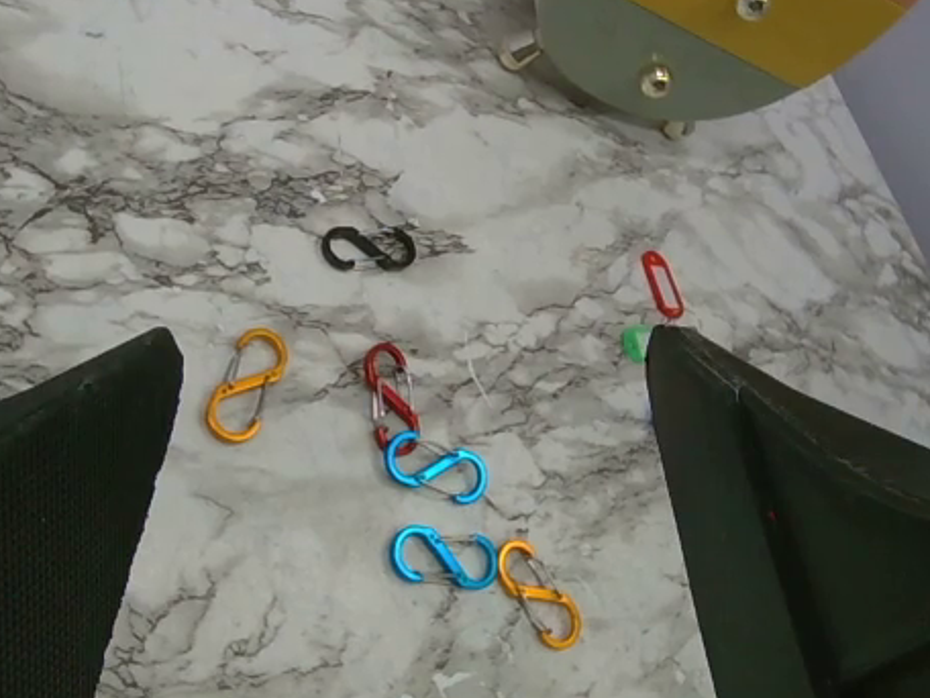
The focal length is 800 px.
Weighing the black clip at (x=378, y=256) against the red clip at (x=651, y=260), the one closer to the hand is the black clip.
Straight-line range from the fingertips to the orange S-clip at (x=255, y=382): 7.8 in.
The gripper's remaining advance to be level with the blue clip at (x=429, y=535) is 1.6 in.
